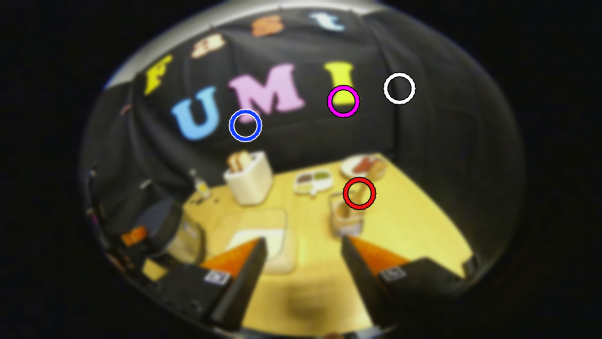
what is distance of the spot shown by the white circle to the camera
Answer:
Approx. 0.660 m
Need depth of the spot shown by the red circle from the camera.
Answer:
Approx. 0.324 m
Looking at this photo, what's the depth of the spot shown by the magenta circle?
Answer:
Approx. 0.751 m
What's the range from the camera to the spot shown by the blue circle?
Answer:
Approx. 0.720 m
